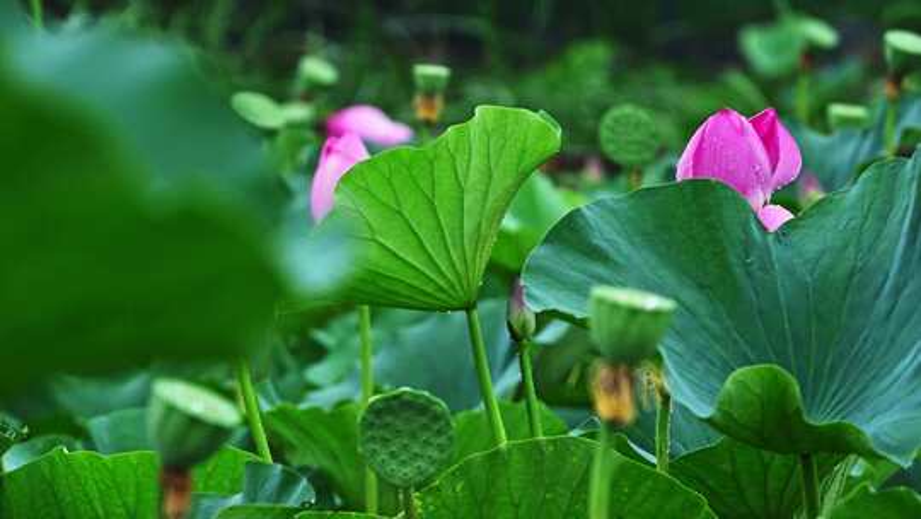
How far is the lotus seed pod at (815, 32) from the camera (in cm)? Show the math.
Opposite edges: (797, 22), (839, 43)
Actual span ≈ 8.2 cm
Span in the image = √((839 - 797)² + (43 - 22)²) = 47 px
Focal length ≈ 4010 px
Distance = focal length × actual span / span in the image = 4010 × 8.2 / 47 = 699.6 cm
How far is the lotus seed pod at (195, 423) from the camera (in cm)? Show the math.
Opposite edges: (148, 422), (241, 422)
Actual span ≈ 8.1 cm
Span in the image = 241 - 148 = 93 px
Distance = focal length × actual span / span in the image = 4010 × 8.1 / 93 = 349.3 cm
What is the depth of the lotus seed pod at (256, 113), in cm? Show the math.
Opposite edges: (232, 95), (286, 125)
Actual span ≈ 8.6 cm
Span in the image = √((286 - 232)² + (125 - 95)²) = 62 px
Distance = focal length × actual span / span in the image = 4010 × 8.6 / 62 = 556.2 cm
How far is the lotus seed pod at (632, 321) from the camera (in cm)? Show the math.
Opposite edges: (588, 308), (676, 308)
Actual span ≈ 7.7 cm
Span in the image = 676 - 588 = 88 px
Distance = focal length × actual span / span in the image = 4010 × 7.7 / 88 = 350.9 cm
